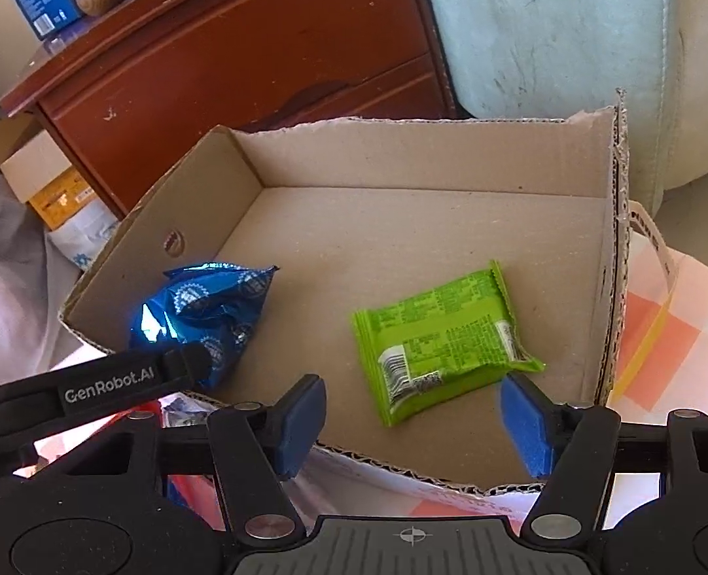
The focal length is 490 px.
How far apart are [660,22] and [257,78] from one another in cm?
40.6

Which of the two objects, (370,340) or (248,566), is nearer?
(248,566)

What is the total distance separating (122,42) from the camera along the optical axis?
16.09 inches

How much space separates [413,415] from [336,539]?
0.18m

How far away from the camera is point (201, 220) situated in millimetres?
347

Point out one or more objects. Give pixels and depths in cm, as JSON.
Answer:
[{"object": "green snack packet", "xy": [440, 345], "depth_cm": 23.4}, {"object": "blue foil snack bag", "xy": [205, 312], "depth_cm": 26.8}, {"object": "cardboard box", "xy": [414, 161], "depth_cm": 30.7}]

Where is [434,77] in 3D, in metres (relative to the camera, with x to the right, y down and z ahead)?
(0.098, -0.269, 0.579)

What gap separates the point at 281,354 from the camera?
0.29 m

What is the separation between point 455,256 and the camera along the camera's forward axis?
0.28m

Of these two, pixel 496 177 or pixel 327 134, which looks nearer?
pixel 496 177

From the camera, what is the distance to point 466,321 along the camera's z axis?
0.775 ft

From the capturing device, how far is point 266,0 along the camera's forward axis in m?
0.44

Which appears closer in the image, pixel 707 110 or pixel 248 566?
pixel 248 566

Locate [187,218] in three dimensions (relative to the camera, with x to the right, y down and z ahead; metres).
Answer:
(-0.121, -0.048, 0.335)

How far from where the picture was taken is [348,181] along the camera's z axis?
0.35m

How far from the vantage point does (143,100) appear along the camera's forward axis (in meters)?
0.46

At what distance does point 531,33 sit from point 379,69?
218 mm
